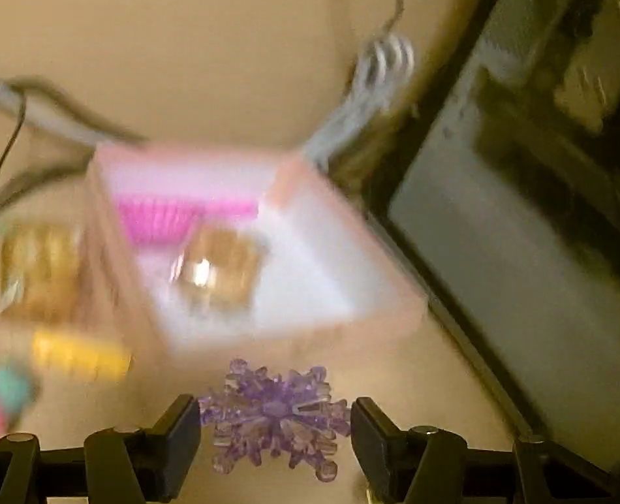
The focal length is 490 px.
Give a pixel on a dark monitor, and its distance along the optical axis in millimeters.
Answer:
[598,186], 329 millimeters

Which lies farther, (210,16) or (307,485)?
(210,16)

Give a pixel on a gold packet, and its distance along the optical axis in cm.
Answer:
[40,271], 27.5 cm

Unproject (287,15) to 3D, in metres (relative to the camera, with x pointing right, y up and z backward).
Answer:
(-0.016, 0.206, -0.396)

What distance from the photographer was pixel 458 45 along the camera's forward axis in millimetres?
406

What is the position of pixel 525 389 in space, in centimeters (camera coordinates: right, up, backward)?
(17.8, -10.8, -36.6)

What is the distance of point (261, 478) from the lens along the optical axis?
266 mm

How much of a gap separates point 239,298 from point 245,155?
135 millimetres

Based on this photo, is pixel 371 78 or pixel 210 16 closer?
pixel 210 16

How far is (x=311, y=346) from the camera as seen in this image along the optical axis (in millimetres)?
290

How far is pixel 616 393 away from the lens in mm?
307

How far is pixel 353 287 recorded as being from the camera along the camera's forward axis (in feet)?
1.357

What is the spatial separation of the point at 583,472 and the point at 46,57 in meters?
0.395

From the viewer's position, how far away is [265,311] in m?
0.376

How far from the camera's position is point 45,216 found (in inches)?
14.07

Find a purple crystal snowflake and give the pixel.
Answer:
[275, 421]

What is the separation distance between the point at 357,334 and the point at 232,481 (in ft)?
0.400

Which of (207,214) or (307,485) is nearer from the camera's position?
(307,485)

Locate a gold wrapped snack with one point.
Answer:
(217,267)

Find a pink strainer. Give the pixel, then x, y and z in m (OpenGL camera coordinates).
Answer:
(181, 219), at (-0.096, 0.026, -0.364)

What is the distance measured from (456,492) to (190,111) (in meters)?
0.400

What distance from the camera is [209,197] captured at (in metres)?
0.427

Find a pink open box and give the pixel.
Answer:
[357, 310]
